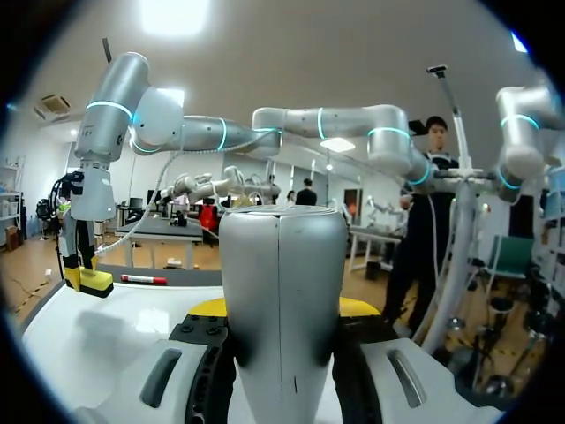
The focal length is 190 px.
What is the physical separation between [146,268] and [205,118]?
1.581ft

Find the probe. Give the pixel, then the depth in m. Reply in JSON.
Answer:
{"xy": [282, 291], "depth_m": 0.061}

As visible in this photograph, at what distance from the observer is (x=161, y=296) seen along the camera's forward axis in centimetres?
33.1

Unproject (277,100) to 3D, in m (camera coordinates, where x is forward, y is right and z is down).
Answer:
(2.455, -0.142, -1.820)

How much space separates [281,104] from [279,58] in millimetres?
1061

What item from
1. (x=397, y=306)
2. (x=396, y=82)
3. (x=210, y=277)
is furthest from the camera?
(x=396, y=82)

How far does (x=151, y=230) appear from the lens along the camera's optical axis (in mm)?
1115

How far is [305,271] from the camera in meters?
0.06

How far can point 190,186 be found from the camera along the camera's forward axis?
1.30 meters

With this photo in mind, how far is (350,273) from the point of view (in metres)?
3.02

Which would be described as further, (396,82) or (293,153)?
(293,153)

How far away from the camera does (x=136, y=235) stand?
0.99m

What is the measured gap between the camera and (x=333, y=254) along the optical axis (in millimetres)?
66

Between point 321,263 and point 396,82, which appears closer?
point 321,263

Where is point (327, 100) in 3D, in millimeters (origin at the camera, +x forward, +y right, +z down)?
(2333, 610, -1765)

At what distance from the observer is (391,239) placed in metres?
2.63

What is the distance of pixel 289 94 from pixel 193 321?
2.90 meters

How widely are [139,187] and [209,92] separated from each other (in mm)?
2886
